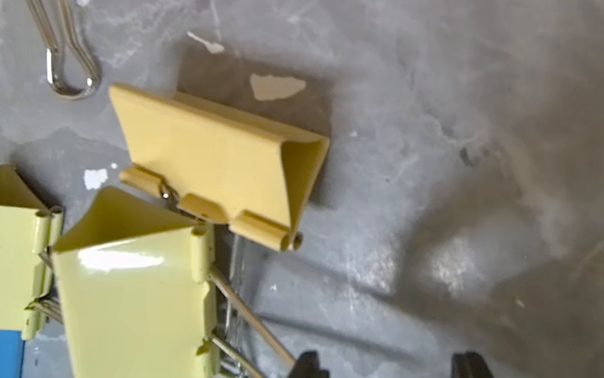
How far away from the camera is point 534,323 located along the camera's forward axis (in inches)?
3.84

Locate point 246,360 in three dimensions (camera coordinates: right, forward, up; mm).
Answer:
(-14, 145, -44)

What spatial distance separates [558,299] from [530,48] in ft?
0.159

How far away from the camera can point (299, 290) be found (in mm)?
131

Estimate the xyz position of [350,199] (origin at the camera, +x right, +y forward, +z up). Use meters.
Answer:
(0.013, 0.114, -0.002)

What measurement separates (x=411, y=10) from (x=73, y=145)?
126mm

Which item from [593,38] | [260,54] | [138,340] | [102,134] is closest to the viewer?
[593,38]

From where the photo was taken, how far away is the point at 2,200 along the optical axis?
0.583 ft

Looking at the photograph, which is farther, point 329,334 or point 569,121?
point 329,334

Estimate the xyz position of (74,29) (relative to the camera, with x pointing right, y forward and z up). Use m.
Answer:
(-0.068, 0.151, 0.047)

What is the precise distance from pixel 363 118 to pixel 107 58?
8.7 cm

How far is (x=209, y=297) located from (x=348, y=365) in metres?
0.040

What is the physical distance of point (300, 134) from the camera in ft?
0.357

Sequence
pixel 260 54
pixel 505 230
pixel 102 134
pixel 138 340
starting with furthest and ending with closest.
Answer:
pixel 102 134
pixel 138 340
pixel 260 54
pixel 505 230

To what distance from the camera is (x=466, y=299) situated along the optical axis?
10.5 centimetres

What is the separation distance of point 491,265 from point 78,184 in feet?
0.453

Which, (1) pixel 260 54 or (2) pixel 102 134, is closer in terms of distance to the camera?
(1) pixel 260 54

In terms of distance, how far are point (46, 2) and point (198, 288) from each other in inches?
3.91

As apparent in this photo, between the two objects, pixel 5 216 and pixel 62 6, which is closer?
pixel 62 6

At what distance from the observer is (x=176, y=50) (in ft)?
0.433

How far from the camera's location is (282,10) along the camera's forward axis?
0.110 metres

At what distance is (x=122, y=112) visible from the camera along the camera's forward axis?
125mm

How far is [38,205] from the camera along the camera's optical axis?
0.182m
